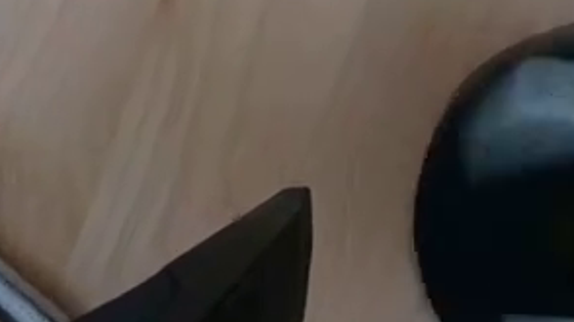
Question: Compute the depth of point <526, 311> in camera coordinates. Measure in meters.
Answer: 0.096

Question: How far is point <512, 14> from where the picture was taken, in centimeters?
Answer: 12.6

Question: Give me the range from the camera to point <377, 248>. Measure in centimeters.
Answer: 14.0

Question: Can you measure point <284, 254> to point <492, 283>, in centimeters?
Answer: 3.4

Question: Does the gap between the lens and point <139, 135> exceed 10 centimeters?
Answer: Yes

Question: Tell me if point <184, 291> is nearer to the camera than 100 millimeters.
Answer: Yes

